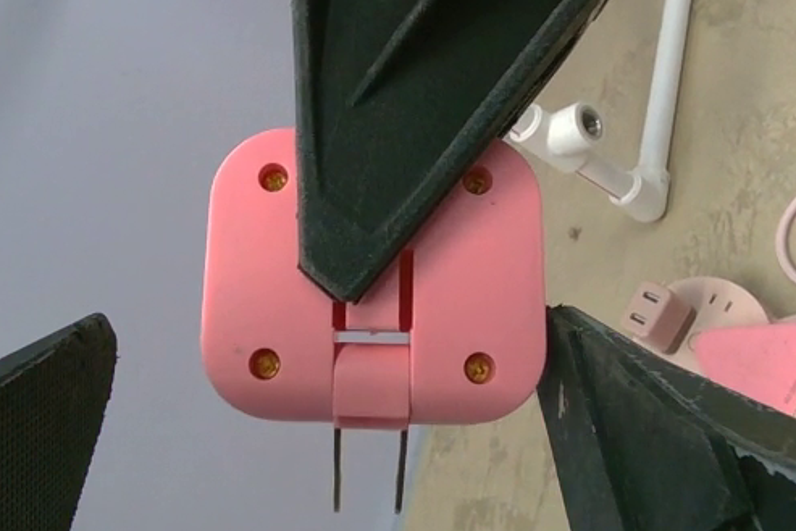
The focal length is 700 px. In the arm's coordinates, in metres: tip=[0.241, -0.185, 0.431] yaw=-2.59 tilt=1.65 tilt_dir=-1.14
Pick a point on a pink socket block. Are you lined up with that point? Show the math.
Pink socket block: at (452, 304)
Going straight down, the gripper lands at: (333, 323)
Gap right in the picture: about 0.027 m
Gap up in the picture: about -0.008 m, after correcting for the viewing angle (in raw pixels, the point is above the landing spot)
Picture right, in the arm's axes = (cos(yaw), sin(yaw)) = (cos(-2.59), sin(-2.59)) = (-0.852, -0.524)
Picture up, in the arm's axes = (-sin(yaw), cos(yaw)) = (0.524, -0.852)
Move = gap right * picture right + gap up * picture up = 0.027 * (-0.852, -0.524) + (-0.008) * (0.524, -0.852) = (-0.027, -0.007) m
Goal = tip + move = (0.241, -0.185) + (-0.027, -0.007) = (0.214, -0.192) m
Distance to move = sqrt((-0.027)^2 + (-0.007)^2) = 0.028 m
Lined up (within 0.02 m)? 0.028 >= 0.02, so no
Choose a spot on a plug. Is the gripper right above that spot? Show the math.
Plug: at (657, 317)
Going straight down, the gripper lands at: (333, 323)
Gap right in the picture: about -0.082 m, after correcting for the viewing angle (in raw pixels, the point is right of the landing spot)
Gap up in the picture: about 0.223 m
Picture right, in the arm's axes = (cos(yaw), sin(yaw)) = (cos(-2.59), sin(-2.59)) = (-0.852, -0.524)
Picture up, in the arm's axes = (-sin(yaw), cos(yaw)) = (0.524, -0.852)
Move = gap right * picture right + gap up * picture up = -0.082 * (-0.852, -0.524) + 0.223 * (0.524, -0.852) = (0.187, -0.147) m
Goal = tip + move = (0.241, -0.185) + (0.187, -0.147) = (0.428, -0.332) m
Distance to move = sqrt(0.187^2 + (-0.147)^2) = 0.238 m
Lined up (within 0.02 m)? 0.238 >= 0.02, so no
